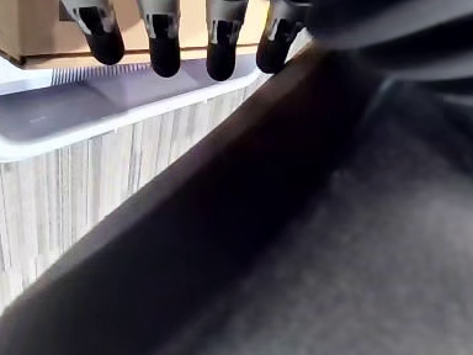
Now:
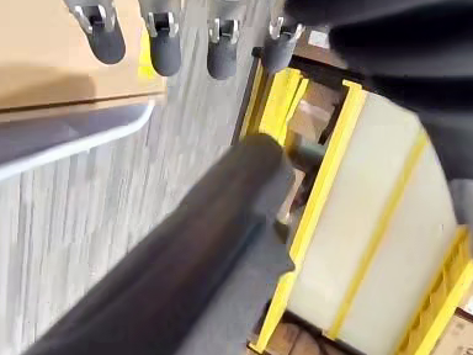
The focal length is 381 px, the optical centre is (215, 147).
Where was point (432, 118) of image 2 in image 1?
on the gripper
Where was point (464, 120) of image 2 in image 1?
on the gripper
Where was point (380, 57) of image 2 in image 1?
on the gripper
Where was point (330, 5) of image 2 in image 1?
on the gripper
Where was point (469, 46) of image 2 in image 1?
on the gripper
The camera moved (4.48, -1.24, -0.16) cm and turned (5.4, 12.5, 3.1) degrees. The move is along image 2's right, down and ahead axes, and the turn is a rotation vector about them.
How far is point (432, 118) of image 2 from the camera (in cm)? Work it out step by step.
Match in image 1: it moves with the camera, so can't triangulate
Depth by eye ≈ 7.3 cm
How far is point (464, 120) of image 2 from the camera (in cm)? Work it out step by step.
Match in image 1: it moves with the camera, so can't triangulate
Depth by eye ≈ 6.7 cm
